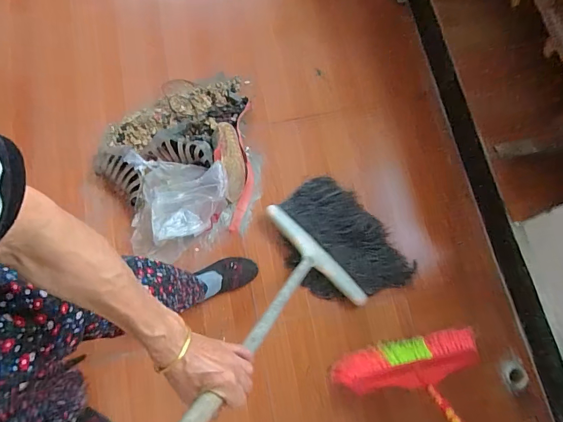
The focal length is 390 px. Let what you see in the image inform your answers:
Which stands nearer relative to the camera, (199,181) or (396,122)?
(199,181)

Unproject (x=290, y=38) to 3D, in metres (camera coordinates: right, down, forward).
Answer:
(0.037, -0.685, 1.552)

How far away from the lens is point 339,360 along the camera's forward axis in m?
1.02

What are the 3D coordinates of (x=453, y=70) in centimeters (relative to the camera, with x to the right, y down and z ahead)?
(58.1, -47.6, 132.2)

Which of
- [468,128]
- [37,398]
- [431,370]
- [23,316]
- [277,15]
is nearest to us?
[23,316]

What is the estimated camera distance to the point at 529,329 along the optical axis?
3.380ft

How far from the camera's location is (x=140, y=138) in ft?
4.08

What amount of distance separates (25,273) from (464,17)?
1.38 m

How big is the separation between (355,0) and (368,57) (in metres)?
0.21

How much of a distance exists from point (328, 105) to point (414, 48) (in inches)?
15.14

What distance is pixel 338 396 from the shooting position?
101.0cm

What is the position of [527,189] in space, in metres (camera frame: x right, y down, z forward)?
(0.652, -0.056, 1.037)

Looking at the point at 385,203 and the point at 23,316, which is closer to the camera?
the point at 23,316

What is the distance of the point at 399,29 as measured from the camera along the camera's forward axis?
143.1 cm

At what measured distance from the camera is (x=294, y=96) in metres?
1.66

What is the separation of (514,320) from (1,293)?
3.790 feet

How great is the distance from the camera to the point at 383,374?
38.33 inches

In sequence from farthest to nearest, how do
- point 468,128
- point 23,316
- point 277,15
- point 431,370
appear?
point 277,15 > point 468,128 > point 431,370 > point 23,316

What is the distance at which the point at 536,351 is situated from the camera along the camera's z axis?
1.01 meters

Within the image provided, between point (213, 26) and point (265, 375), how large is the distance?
1.28 m

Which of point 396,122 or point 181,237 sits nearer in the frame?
point 181,237

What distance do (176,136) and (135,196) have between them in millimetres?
222

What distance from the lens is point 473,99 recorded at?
1269 millimetres
